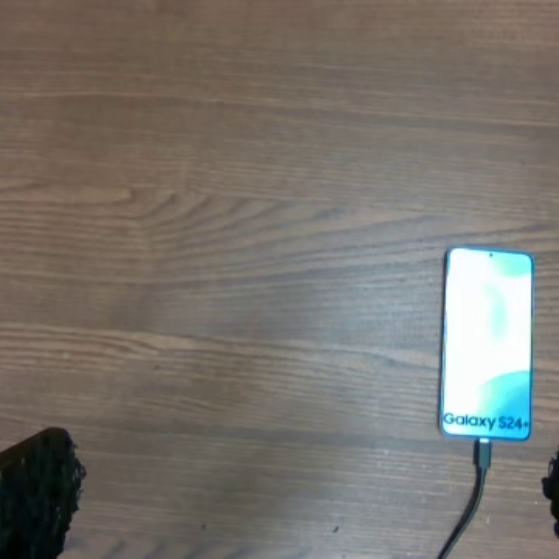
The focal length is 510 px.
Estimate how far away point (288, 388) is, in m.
0.42
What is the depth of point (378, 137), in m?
0.46
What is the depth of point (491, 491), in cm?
41.1
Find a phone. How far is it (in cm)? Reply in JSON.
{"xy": [486, 359], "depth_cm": 42.1}
